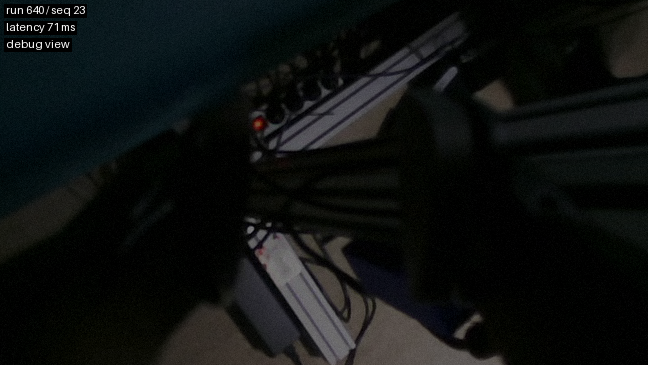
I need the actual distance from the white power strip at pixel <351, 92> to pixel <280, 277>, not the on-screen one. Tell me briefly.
Estimated: 41.7 cm.
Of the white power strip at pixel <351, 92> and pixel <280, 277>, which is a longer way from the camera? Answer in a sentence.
I'd go with the white power strip at pixel <351, 92>.
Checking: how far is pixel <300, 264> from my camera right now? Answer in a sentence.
Pixel <300, 264> sits about 87.8 cm away.
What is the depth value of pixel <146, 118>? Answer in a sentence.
I'd say 16.9 cm.
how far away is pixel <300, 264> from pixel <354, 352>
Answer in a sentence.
That's roughly 22.0 cm.
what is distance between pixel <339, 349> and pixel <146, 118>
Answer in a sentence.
That's roughly 80.3 cm.
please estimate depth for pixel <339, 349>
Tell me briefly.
Close to 90.0 cm.
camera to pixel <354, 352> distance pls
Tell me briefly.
Looks like 95.4 cm.
